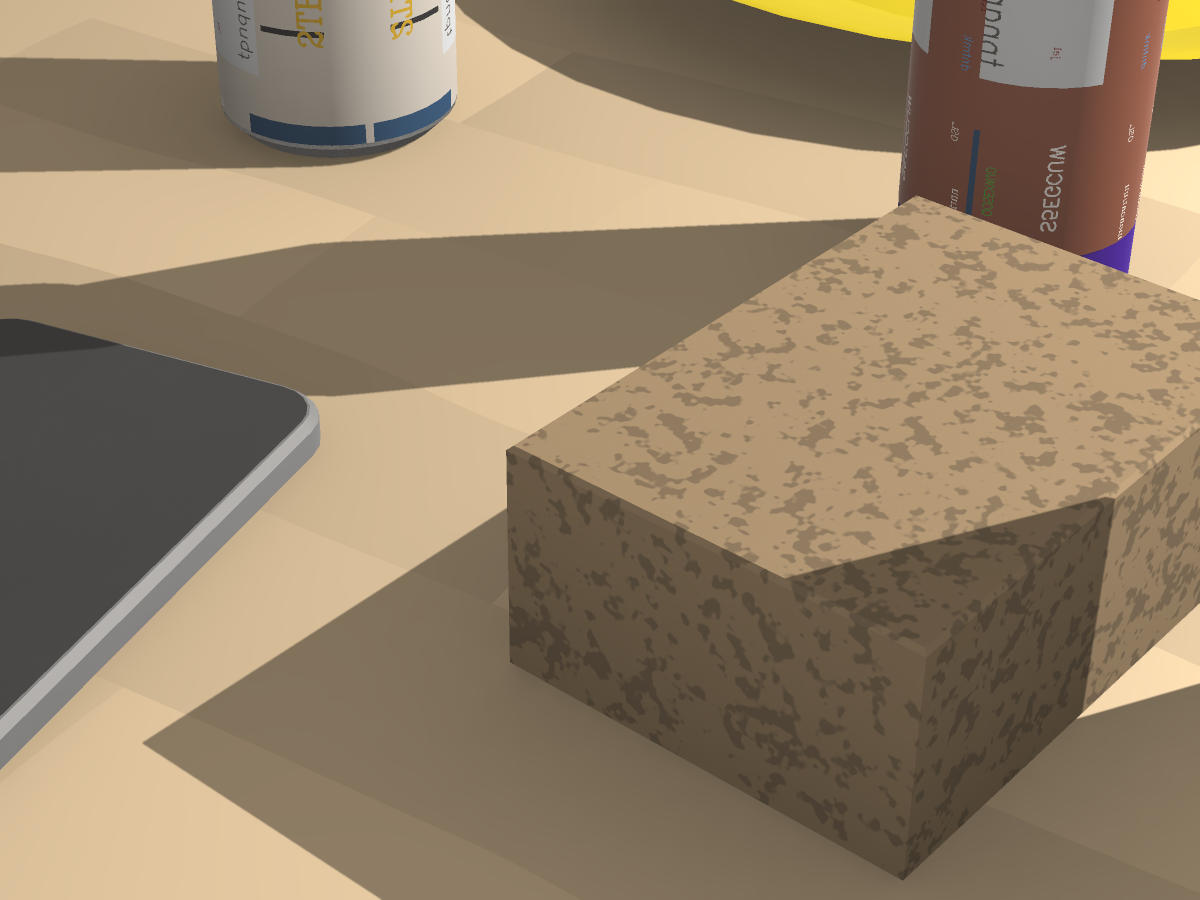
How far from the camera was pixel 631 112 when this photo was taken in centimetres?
54.6

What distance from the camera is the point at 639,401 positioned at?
367 millimetres

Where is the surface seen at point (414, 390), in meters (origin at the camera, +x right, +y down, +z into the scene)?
(-0.035, -0.011, 0.447)

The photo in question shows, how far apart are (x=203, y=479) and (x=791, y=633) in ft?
0.401

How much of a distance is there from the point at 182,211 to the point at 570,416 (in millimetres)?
171

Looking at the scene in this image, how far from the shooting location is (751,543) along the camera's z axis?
33.6 centimetres

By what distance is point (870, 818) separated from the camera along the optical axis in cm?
33.8

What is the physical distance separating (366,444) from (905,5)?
0.223 metres

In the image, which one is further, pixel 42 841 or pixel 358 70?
pixel 358 70

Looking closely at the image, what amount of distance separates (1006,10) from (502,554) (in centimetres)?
13.5

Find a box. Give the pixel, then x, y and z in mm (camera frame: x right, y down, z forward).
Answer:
[873, 525], at (39, 11, 340)

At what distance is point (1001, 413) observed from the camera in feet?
1.197

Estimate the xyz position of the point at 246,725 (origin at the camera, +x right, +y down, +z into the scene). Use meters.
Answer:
(-0.054, 0.042, 0.367)

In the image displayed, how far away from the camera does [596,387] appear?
449 millimetres

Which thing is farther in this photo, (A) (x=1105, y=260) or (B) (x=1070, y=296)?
(A) (x=1105, y=260)

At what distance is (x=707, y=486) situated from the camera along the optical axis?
1.142 ft

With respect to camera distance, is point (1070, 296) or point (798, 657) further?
point (1070, 296)

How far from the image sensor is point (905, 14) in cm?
58.3
